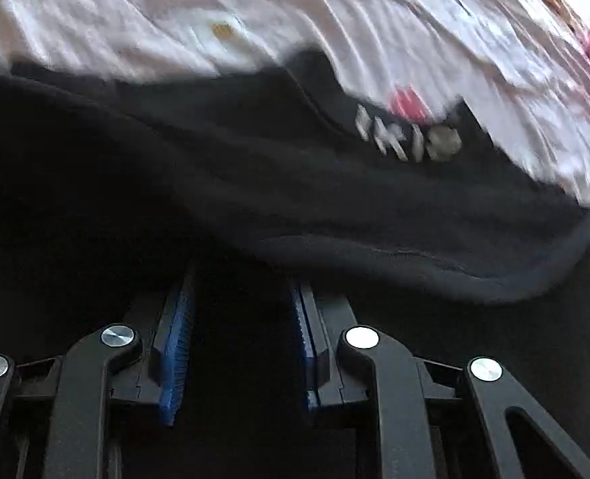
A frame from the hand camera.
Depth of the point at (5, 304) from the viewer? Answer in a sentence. The depth of the point at (5, 304) is 107 mm.
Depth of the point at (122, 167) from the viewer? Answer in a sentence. The depth of the point at (122, 167) is 111 mm.
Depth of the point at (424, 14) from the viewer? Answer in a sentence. The depth of the point at (424, 14) is 332 mm.
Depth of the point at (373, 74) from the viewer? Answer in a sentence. The depth of the point at (373, 74) is 262 mm.
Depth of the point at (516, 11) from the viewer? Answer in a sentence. The depth of the point at (516, 11) is 484 mm.
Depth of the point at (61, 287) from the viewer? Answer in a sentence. The depth of the point at (61, 287) is 116 mm.
